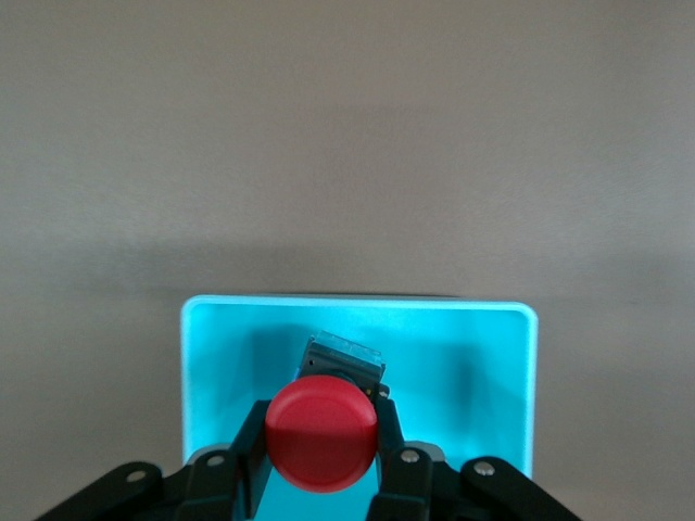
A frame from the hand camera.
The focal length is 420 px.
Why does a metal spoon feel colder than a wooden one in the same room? Metal conducts heat away from your hand faster than wood does.
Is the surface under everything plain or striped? Plain
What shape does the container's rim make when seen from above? It makes a rectangle with rounded corners.
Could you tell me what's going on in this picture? A black gripper is seen from above, holding a round red object over a bright blue container. The container rests on a plain greyish-brown surface, and nothing else is sitting around it.
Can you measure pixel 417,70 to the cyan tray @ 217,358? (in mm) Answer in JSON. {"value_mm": 187}
